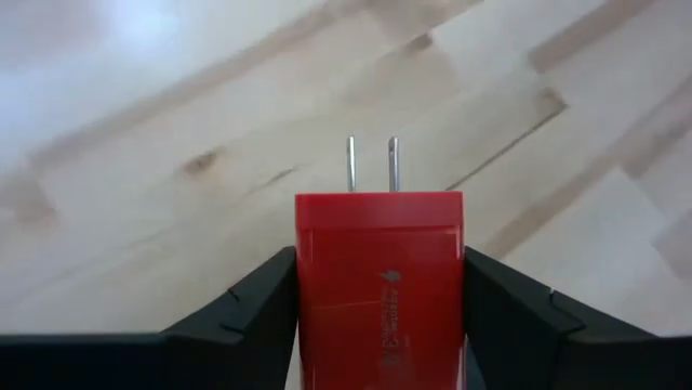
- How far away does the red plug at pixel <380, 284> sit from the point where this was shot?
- 0.091 m
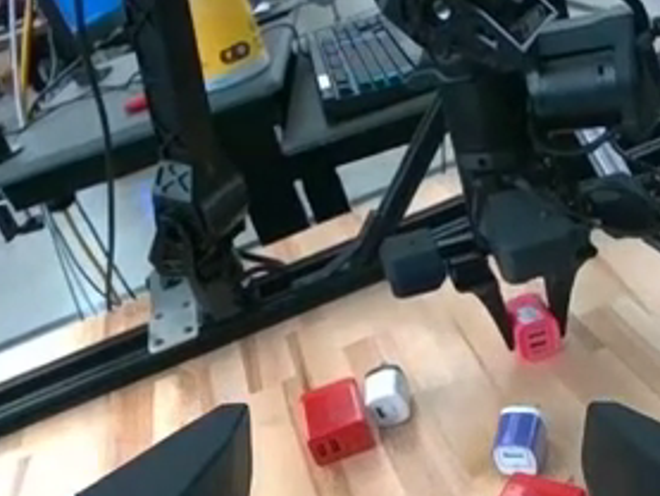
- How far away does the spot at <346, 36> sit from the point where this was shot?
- 1.260 m
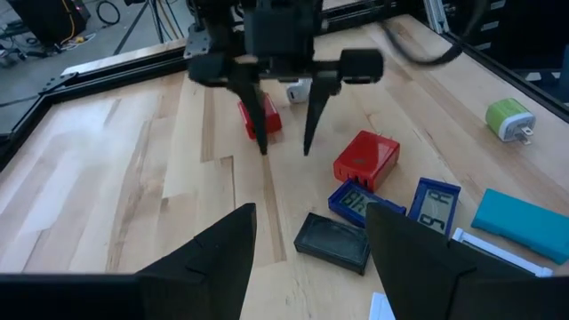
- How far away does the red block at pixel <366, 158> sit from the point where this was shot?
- 0.284 m
